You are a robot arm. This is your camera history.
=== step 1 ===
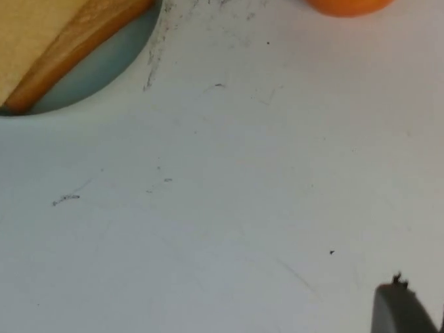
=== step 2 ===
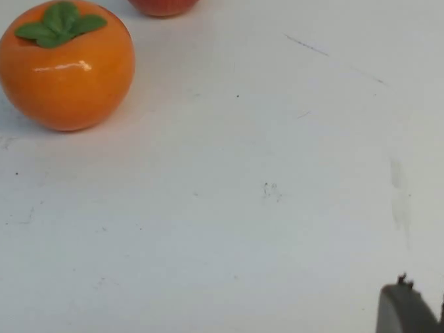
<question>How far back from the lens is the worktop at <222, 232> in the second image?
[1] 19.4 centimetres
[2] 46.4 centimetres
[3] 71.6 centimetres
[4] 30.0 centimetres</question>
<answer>4</answer>
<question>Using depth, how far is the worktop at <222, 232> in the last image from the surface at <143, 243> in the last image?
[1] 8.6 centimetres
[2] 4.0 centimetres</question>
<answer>2</answer>
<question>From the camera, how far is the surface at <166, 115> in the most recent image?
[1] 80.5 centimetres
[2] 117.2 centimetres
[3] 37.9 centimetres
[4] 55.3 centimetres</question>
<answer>3</answer>
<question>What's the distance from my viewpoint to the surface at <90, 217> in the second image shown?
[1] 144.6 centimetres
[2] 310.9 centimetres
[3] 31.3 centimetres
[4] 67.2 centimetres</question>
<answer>3</answer>
